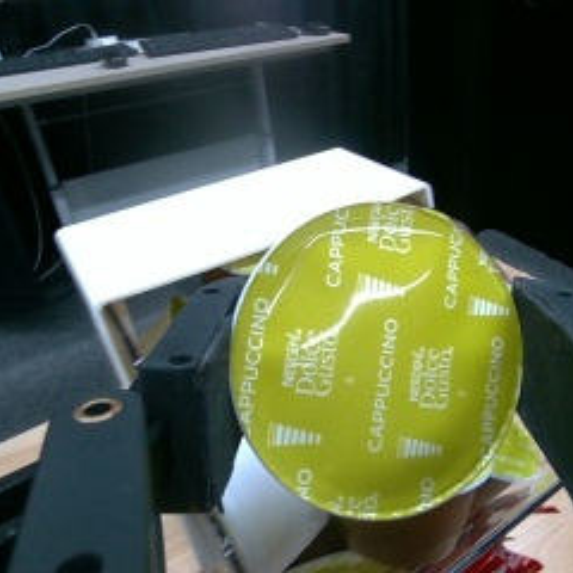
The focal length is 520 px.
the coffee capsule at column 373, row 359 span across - 1.8 inches
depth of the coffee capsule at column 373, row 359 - 2.9 inches
